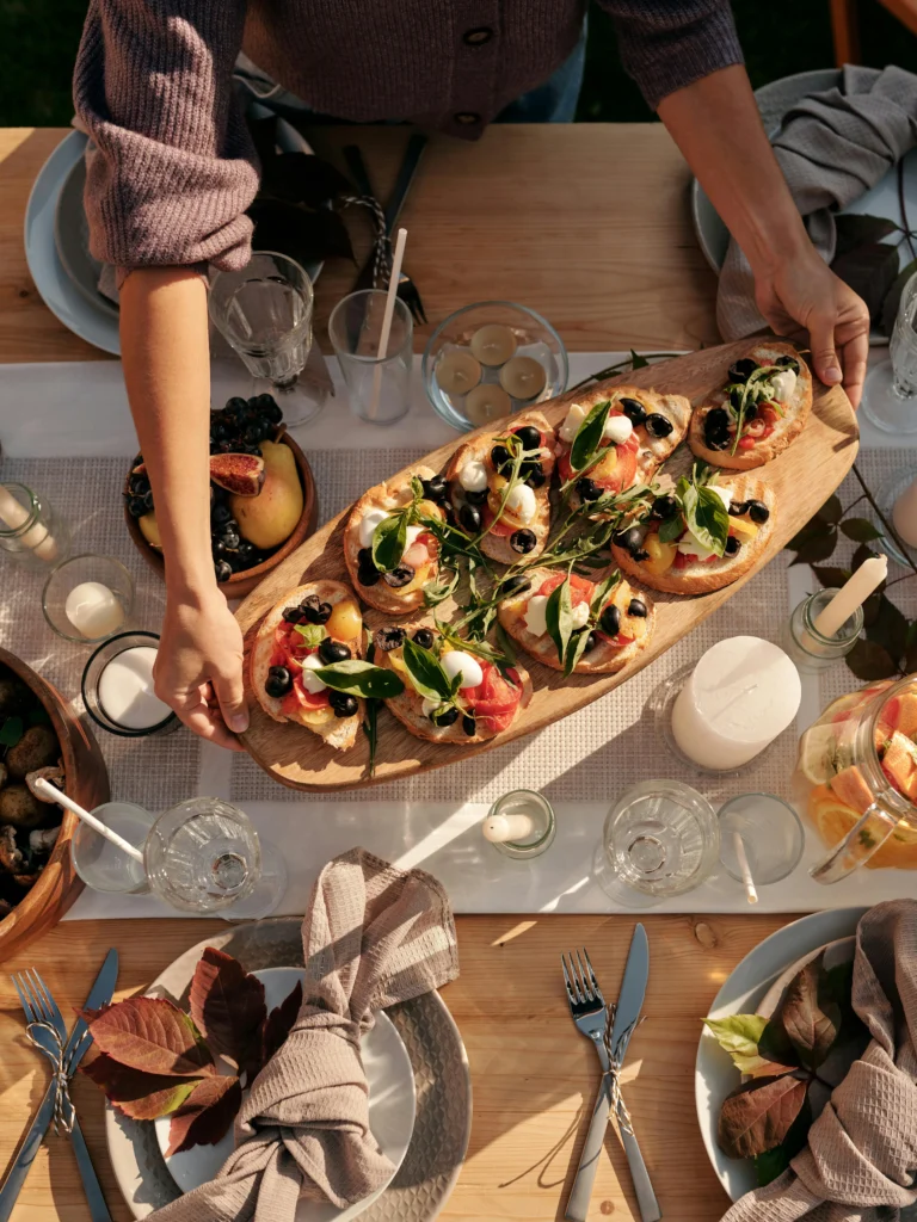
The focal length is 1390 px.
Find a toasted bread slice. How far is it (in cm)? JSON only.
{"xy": [264, 653], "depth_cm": 102.1}
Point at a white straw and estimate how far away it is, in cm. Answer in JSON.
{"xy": [387, 316], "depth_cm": 108.0}
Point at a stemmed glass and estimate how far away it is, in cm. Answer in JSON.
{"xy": [270, 327], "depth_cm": 115.0}
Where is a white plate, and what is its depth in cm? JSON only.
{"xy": [749, 1004], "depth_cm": 104.3}
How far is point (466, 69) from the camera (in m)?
1.131
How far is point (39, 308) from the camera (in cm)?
120.7
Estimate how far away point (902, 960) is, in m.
0.999
